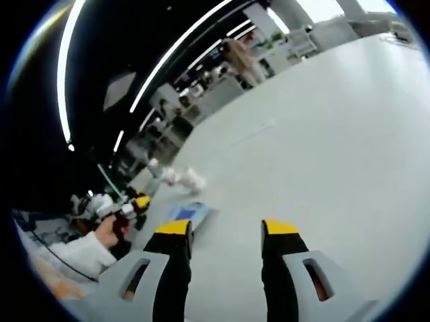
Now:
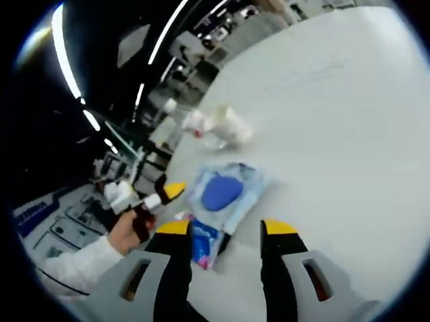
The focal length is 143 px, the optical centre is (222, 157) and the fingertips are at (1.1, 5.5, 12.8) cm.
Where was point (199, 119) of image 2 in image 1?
[172, 173]
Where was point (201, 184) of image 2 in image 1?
[172, 216]
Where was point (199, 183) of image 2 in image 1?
[171, 216]
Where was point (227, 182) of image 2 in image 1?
[189, 215]
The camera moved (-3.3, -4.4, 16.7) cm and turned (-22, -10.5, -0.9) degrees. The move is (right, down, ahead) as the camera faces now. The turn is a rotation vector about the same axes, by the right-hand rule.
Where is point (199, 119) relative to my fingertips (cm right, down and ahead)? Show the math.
Match in image 1: (172, 173)
Lens distortion: small
With the camera's turn undone = (172, 173) rotated by (22, 10.5, 0.9) degrees = (199, 117)
Shift in y = 117 − 119 = -2 px, too small to triangulate
Depth by eye ≈ 31.0 cm
Right of the camera ≈ -5.3 cm
Down from the camera ≈ -8.6 cm
Offset = (right, down, depth) − fingertips = (-5.3, -8.6, 31.0) − (1.1, 5.5, 12.8) = (-6.4, -14.1, 18.2) cm
Between the fingers? no
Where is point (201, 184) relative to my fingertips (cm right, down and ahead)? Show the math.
Match in image 1: (172, 216)
Lens distortion: too large to triangulate
Depth by eye ≈ 32.0 cm
Right of the camera ≈ -4.9 cm
Down from the camera ≈ 6.2 cm
Offset = (right, down, depth) − fingertips = (-4.9, 6.2, 32.0) − (1.1, 5.5, 12.8) = (-6.0, 0.7, 19.2) cm
Between the fingers? no
